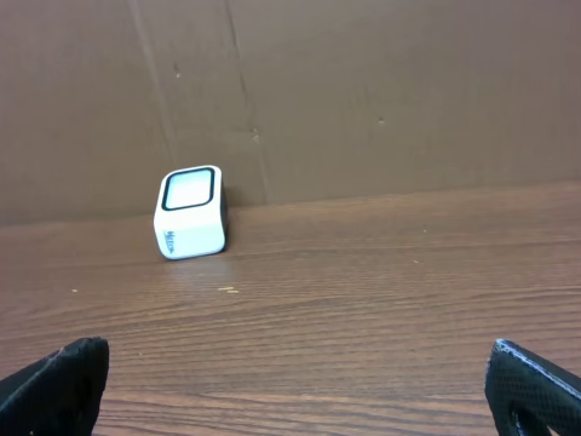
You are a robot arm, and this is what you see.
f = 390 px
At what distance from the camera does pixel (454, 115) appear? 55.1 centimetres
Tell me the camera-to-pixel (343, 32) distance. 52.9 centimetres
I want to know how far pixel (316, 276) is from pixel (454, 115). 31.0 centimetres
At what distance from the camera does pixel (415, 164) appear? 59.0 centimetres
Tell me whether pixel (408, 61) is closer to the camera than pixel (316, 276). no
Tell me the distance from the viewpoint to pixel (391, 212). 55.7 centimetres
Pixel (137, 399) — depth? 32.8 centimetres
